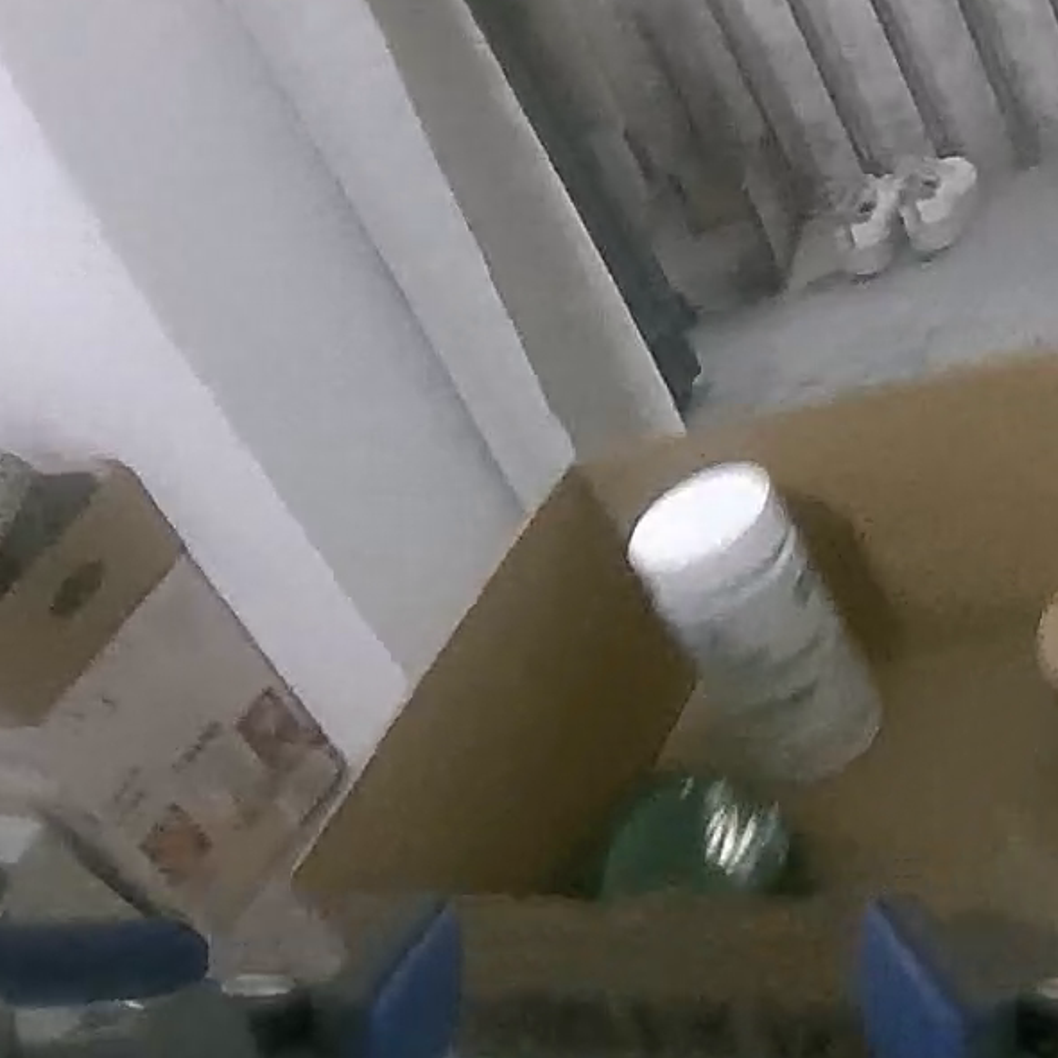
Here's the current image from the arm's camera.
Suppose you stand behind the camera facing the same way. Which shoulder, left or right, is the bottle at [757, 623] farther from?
Left
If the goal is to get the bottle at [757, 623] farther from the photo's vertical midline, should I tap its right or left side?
Left
